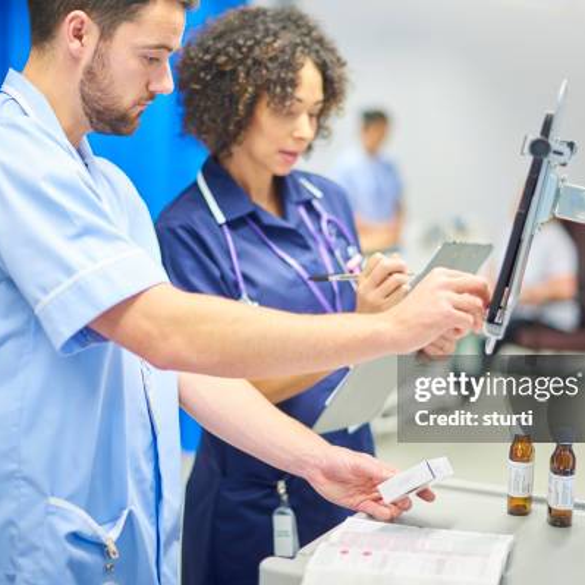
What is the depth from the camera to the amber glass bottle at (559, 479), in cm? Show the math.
Edges: (564, 442), (559, 527)
Actual span across the line of sight ≈ 13.3 cm
Apparent span = sqrt((564 - 559)^2 + (527 - 442)^2) = 85 px
Focal length ≈ 970 px
Distance = focal length * actual span / apparent span = 970 * 13.3 / 85 = 151.8 cm
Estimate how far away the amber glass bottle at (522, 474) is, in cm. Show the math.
Edges: (522, 433), (517, 516)
Actual span across the line of sight ≈ 13.2 cm
Apparent span = sqrt((522 - 517)^2 + (516 - 433)^2) = 83 px
Distance = focal length * actual span / apparent span = 970 * 13.2 / 83 = 154.3 cm
